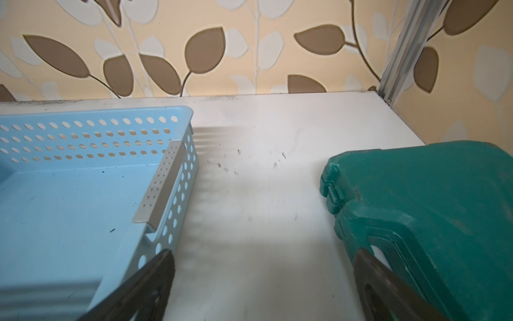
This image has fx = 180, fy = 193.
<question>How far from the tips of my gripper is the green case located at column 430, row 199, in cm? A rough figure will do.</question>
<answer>The gap is 16 cm.</answer>
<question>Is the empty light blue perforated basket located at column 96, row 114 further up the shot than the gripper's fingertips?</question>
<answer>Yes.</answer>
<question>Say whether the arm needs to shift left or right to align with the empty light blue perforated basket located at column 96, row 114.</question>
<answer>For the empty light blue perforated basket located at column 96, row 114, it's left.</answer>
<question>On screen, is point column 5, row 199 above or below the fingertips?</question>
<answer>Point column 5, row 199 appears above the fingertips in the picture.</answer>
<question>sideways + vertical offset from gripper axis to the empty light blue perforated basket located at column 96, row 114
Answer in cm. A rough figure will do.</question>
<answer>Aligning the claw with the empty light blue perforated basket located at column 96, row 114 in the tool frame takes 19 cm to the left and 4 cm up.</answer>
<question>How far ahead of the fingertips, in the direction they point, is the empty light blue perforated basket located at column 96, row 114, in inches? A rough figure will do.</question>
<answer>The empty light blue perforated basket located at column 96, row 114: 6 in.</answer>
